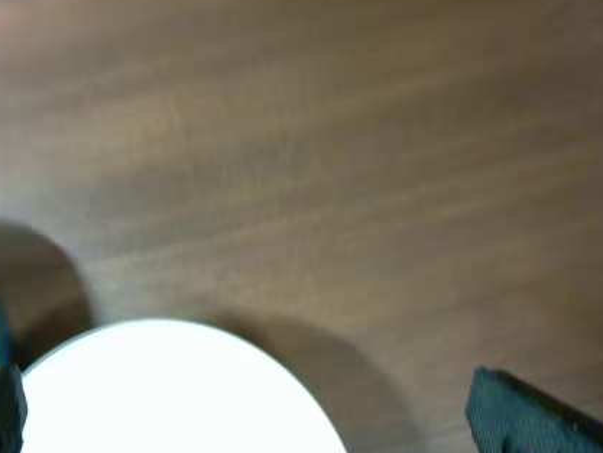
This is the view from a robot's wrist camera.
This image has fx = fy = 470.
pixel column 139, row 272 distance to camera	294mm
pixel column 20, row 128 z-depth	326mm
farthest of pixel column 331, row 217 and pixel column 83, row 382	pixel column 331, row 217
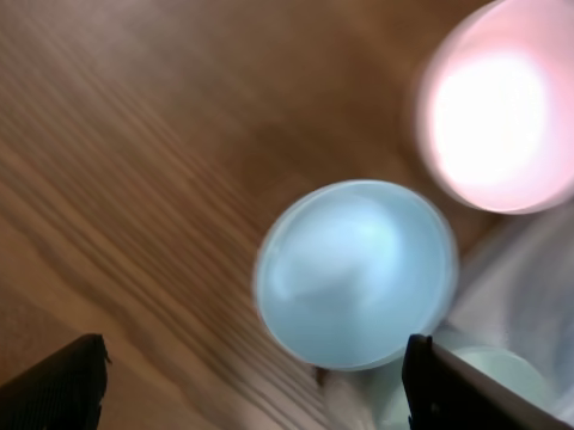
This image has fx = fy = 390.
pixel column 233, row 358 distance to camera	283mm
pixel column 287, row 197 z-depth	262mm
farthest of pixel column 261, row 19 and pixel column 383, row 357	pixel column 383, row 357
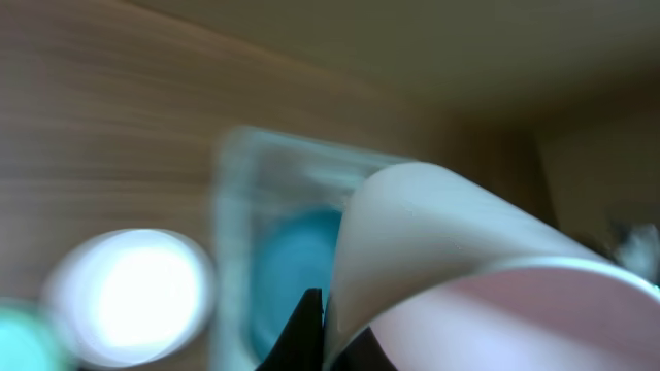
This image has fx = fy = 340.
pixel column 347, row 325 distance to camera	70mm
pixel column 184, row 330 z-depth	314mm
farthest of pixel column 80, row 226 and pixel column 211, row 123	pixel column 211, row 123
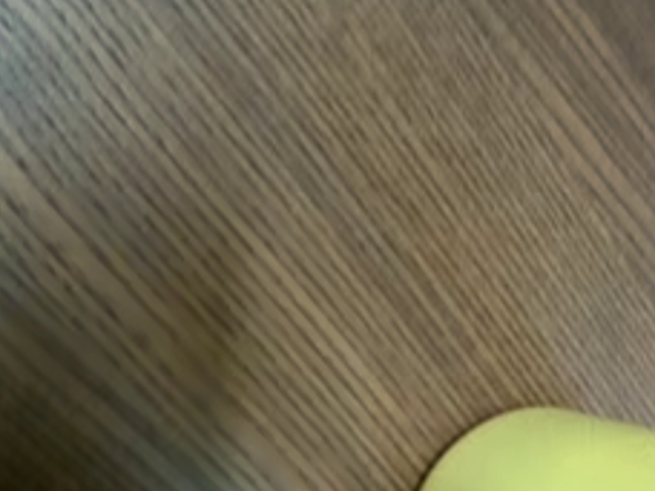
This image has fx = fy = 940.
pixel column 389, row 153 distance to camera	193mm
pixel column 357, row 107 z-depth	189mm
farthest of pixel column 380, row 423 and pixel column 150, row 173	pixel column 380, row 423
